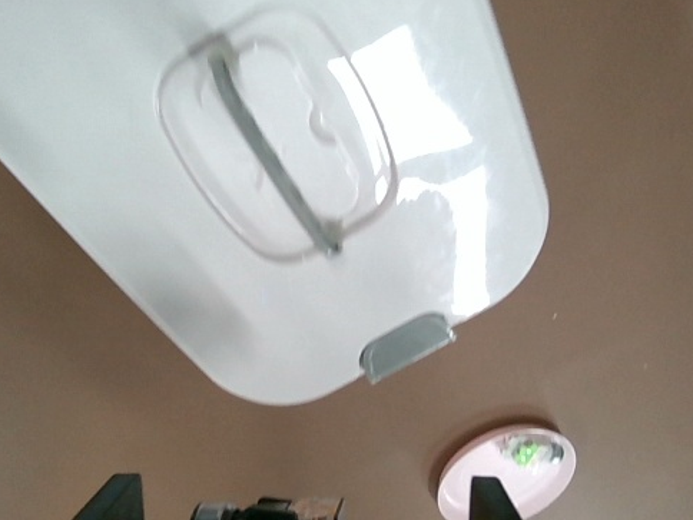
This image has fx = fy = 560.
distance camera to the spot at pixel (391, 396):
593 mm.
the spot at pixel (108, 324)–the spot at pixel (609, 229) distance:
476 mm.
shallower of the spot at pixel (60, 214) and the spot at pixel (620, 417):
The spot at pixel (60, 214).
est. distance the spot at pixel (312, 182) to the spot at pixel (620, 417):
587 mm.
the spot at pixel (108, 324) depth from viewpoint:
481 mm.
